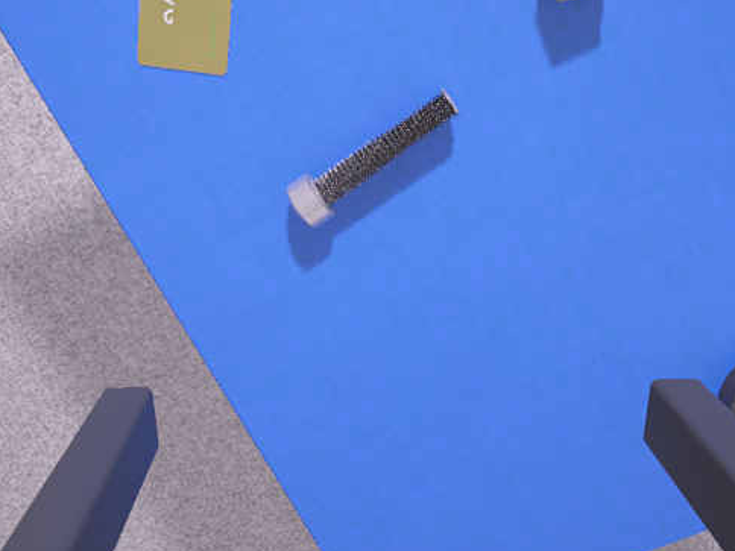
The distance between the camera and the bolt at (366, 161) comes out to 39.6 centimeters.
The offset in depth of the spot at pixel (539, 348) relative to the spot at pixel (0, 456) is -95.2 centimeters.
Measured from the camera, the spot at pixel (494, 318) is 45.6 centimeters away.
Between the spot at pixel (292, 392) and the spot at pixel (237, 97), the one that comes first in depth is the spot at pixel (237, 97).
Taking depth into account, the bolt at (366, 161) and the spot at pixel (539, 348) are 17.7 centimeters apart.
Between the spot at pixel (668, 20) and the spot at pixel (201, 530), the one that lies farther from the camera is the spot at pixel (201, 530).
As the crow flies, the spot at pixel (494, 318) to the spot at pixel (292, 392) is 14.7 centimeters.
